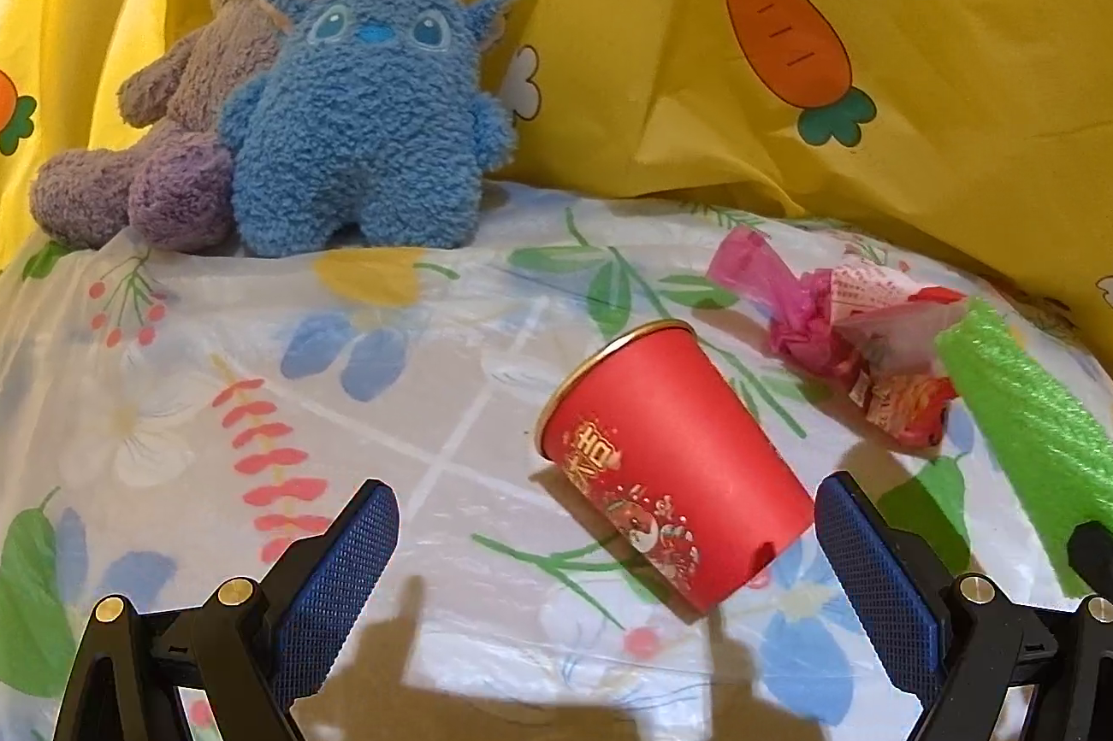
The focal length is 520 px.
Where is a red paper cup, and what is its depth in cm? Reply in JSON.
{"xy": [671, 463], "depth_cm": 15.3}
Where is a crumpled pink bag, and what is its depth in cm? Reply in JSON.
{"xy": [772, 301], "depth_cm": 26.5}
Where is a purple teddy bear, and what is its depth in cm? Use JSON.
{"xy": [212, 79], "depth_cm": 29.9}
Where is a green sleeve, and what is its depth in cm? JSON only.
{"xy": [1042, 429], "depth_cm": 11.9}
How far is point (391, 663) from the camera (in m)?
0.132
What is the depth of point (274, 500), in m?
0.166
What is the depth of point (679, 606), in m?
0.166
